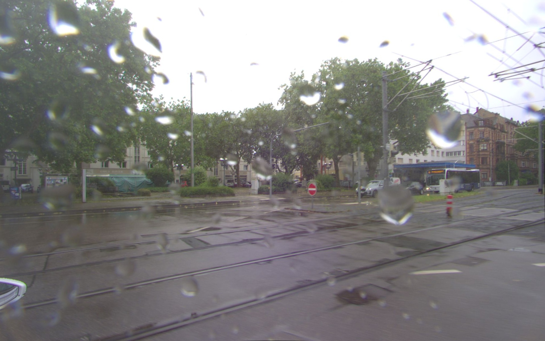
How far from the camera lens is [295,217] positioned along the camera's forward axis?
1144cm

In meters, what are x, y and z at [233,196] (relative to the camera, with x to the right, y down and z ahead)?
(-3.95, 1.98, 28.09)

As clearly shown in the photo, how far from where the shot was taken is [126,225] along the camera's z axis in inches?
375

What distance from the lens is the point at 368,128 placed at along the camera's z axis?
37.4m

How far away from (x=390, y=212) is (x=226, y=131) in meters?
52.2

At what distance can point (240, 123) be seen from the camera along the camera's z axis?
59.1 metres

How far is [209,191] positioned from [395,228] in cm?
2055

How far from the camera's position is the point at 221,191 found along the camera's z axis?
27.3 m

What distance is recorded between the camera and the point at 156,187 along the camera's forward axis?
130ft

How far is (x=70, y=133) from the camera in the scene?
105ft

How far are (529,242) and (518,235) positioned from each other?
0.91 metres

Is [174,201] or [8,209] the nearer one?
[8,209]

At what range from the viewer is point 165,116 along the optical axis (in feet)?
194

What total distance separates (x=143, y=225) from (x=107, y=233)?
1.49m

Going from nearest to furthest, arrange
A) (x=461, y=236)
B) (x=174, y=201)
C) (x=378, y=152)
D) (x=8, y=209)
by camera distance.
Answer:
(x=461, y=236)
(x=8, y=209)
(x=174, y=201)
(x=378, y=152)

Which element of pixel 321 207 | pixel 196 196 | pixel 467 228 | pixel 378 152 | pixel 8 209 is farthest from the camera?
pixel 378 152

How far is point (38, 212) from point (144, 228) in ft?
36.7

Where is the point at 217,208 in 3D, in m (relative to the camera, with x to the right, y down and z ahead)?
(-5.33, 3.03, 27.03)

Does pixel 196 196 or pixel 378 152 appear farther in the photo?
pixel 378 152

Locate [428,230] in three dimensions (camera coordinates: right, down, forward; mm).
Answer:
(4564, 1549, 8175)

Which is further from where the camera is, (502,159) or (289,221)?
(502,159)

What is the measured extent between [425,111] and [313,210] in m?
34.1

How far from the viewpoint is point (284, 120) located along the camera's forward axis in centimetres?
5779
